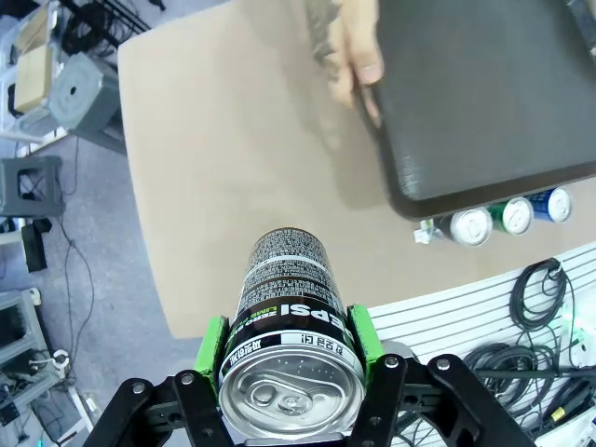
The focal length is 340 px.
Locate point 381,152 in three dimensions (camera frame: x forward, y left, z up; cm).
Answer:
(33.4, -8.7, 7.7)

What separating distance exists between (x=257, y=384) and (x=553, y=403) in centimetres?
105.1

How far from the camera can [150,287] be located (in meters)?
1.55

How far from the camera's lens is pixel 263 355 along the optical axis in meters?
0.11

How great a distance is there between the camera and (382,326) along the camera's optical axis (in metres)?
0.71

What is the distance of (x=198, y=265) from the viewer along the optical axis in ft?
1.89

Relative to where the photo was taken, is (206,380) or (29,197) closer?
(206,380)

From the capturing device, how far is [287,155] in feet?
1.78

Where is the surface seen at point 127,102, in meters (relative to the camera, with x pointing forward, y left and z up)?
(0.560, 0.324, 0.238)

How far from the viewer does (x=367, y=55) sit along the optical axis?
0.26 meters

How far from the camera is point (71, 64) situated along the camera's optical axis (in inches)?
39.44

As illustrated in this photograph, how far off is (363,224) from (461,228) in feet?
0.60

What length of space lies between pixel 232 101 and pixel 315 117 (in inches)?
5.67

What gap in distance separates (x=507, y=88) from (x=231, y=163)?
1.413 feet

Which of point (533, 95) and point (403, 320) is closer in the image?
point (533, 95)

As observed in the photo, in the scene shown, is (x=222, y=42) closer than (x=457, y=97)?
No

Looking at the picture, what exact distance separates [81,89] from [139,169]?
0.78 m

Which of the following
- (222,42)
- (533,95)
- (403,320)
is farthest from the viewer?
(403,320)

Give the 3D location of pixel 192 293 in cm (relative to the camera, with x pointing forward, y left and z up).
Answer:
(58.5, 18.9, -12.0)

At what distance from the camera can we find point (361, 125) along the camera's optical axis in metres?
0.53

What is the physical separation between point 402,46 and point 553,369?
0.88m

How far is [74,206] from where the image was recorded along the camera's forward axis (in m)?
1.57

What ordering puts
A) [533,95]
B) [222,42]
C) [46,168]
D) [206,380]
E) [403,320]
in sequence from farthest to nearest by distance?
[46,168] → [403,320] → [222,42] → [533,95] → [206,380]
